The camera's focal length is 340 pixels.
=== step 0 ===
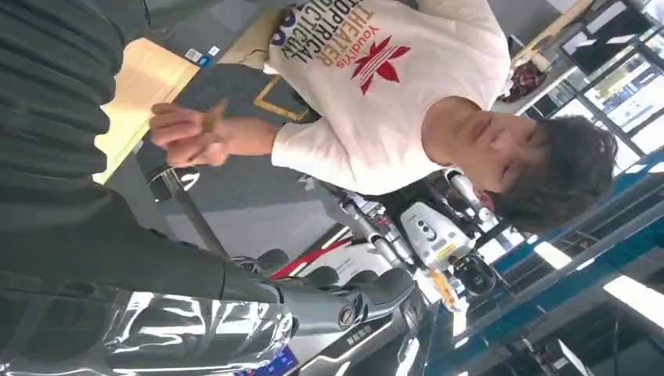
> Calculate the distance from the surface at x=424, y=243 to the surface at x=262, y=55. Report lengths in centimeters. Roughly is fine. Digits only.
136
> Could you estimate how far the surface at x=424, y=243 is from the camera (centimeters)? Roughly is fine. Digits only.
186
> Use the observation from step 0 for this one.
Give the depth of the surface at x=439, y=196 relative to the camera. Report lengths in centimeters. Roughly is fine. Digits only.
196
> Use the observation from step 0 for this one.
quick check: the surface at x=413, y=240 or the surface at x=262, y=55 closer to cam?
surface at x=262, y=55
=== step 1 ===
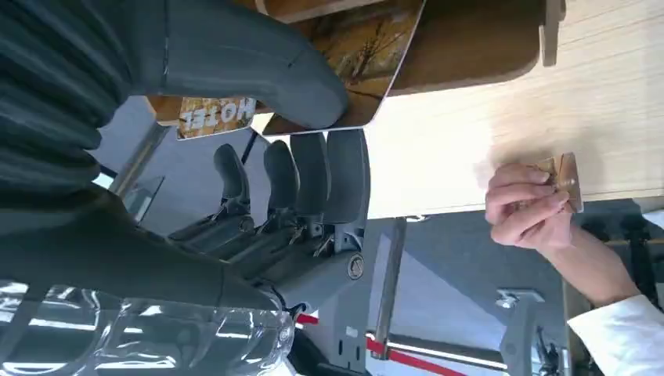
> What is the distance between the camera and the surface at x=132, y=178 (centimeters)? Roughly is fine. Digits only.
113
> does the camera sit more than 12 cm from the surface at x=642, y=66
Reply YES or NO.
YES
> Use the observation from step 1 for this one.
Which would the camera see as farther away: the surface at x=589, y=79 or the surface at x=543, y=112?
surface at x=543, y=112
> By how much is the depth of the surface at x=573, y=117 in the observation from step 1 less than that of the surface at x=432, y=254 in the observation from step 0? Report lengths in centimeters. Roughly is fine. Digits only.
156
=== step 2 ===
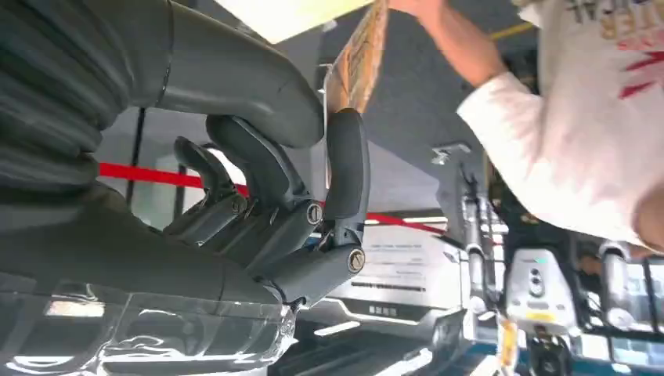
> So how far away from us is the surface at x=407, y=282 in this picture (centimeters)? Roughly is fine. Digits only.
710
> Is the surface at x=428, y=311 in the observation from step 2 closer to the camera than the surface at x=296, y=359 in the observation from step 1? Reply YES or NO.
NO
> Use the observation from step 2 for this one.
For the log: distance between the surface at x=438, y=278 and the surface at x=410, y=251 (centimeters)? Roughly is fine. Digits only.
76
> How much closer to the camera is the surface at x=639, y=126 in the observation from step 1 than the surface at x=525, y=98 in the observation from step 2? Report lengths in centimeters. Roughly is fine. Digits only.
36
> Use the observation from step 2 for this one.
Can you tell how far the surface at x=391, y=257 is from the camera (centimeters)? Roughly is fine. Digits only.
730
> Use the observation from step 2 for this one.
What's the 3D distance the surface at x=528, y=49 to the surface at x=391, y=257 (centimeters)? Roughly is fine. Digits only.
588
